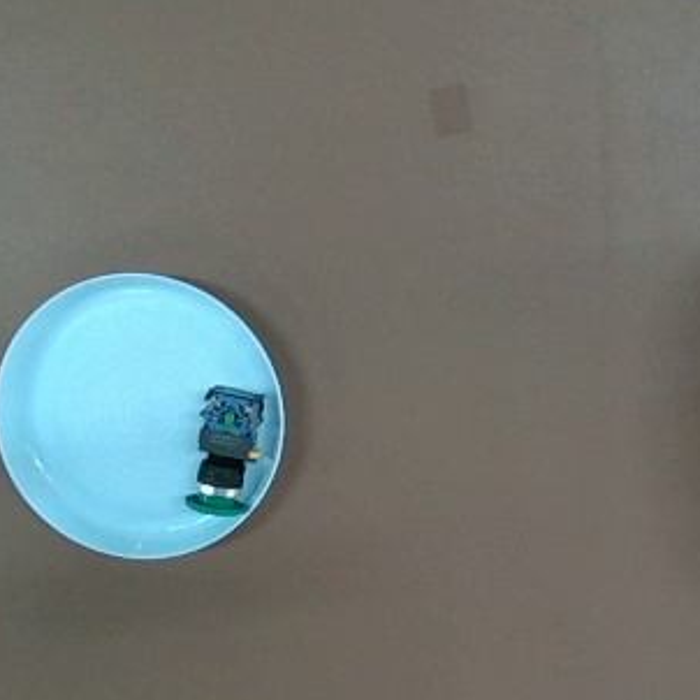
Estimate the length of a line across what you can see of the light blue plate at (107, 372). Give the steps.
True span ≈ 18.3 cm
Edge pixels: (137, 274), (137, 557)
Span in the image = 557 − 274 = 283 px
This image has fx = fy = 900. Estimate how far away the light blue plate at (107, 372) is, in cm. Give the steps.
Depth = focal length × true span / span in the image = 900 × 18.3 / 283 = 58.2 cm
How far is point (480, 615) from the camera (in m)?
0.606
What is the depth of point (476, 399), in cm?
58.4
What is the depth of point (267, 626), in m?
0.607
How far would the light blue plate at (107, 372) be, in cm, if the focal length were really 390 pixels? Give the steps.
Depth = focal length × true span / span in the image = 390 × 18.3 / 283 = 25.2 cm
